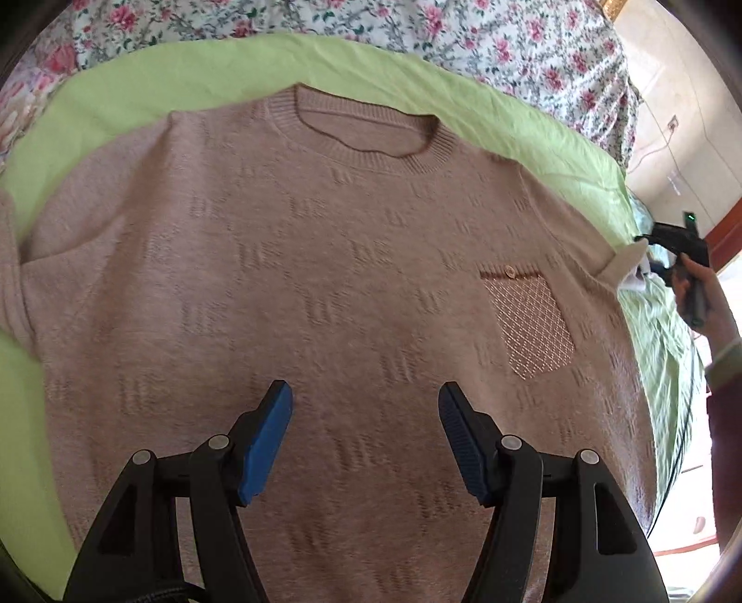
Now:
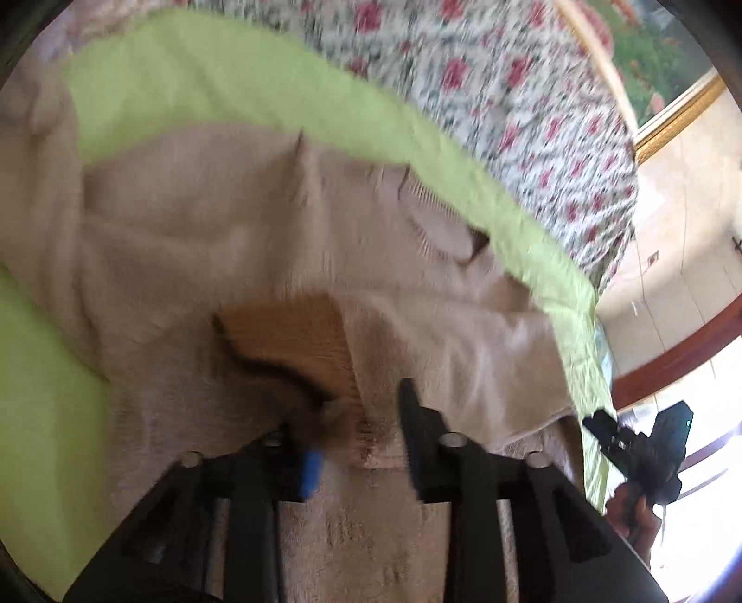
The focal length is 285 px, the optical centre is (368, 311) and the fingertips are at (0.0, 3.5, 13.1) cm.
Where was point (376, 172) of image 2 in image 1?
[261, 105]
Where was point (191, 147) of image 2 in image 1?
[80, 177]
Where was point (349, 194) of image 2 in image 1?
[232, 136]
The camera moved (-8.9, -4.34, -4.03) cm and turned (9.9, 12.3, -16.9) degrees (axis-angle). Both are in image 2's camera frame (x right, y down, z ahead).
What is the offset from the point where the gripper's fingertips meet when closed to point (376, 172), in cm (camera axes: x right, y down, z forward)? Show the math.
Same point in image 1: (261, 105)
Lens distortion: too large to triangulate
Depth ≈ 23.8 cm
Right of the camera ≈ 0.7 cm
Down from the camera ≈ -12.7 cm
From the fingertips = (right, down, depth) - fingertips = (0.7, -12.7, 23.8) - (0.0, 3.5, 13.1) = (0.7, -16.2, 10.7) cm
Between the fingers? no
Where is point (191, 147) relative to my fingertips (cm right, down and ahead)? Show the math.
Same point in image 1: (80, 177)
Lens distortion: too large to triangulate
Depth ≈ 14.6 cm
Right of the camera ≈ -12.4 cm
Down from the camera ≈ -11.5 cm
From the fingertips = (right, down, depth) - fingertips = (-12.4, -11.5, 14.6) - (0.0, 3.5, 13.1) = (-12.4, -15.0, 1.5) cm
Between the fingers? no
